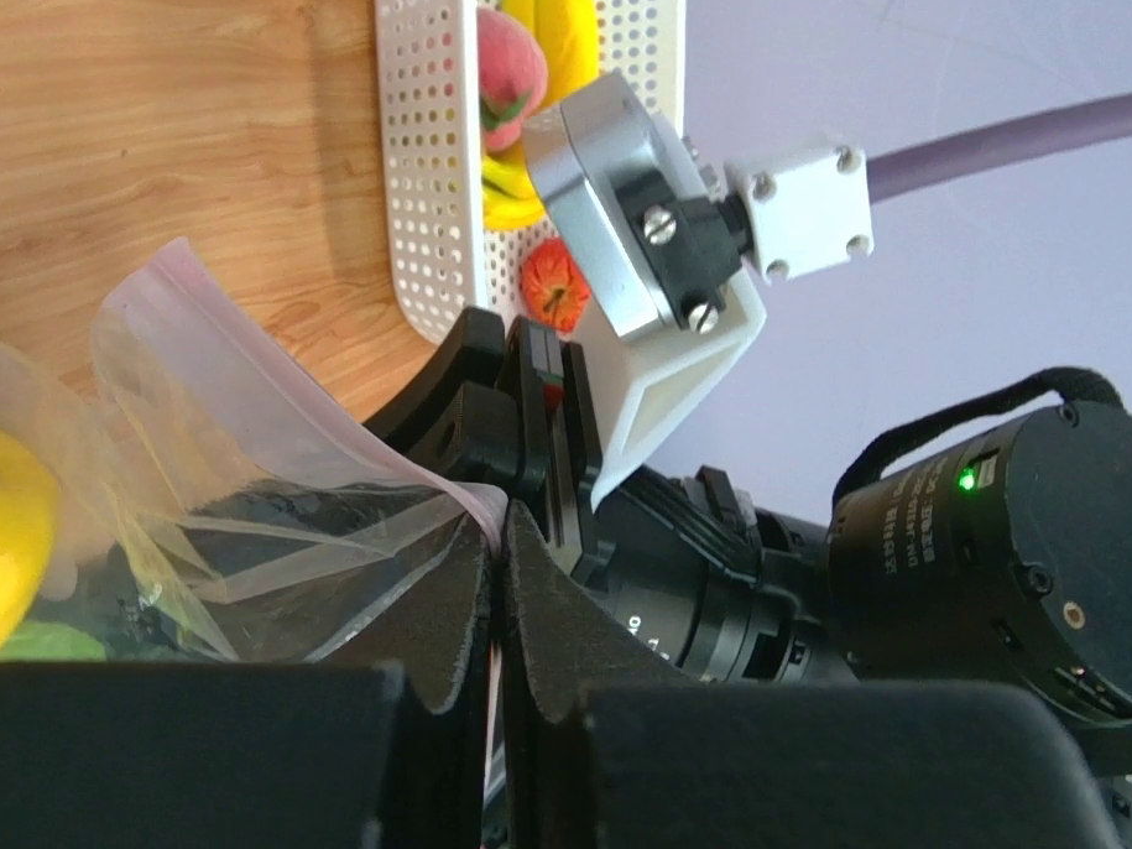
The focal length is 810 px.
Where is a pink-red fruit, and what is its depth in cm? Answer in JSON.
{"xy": [509, 71], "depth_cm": 43.6}
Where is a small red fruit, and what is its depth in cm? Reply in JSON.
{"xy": [557, 288], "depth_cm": 55.1}
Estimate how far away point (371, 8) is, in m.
0.433
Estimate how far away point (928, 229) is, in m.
0.608
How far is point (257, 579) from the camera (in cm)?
17.5
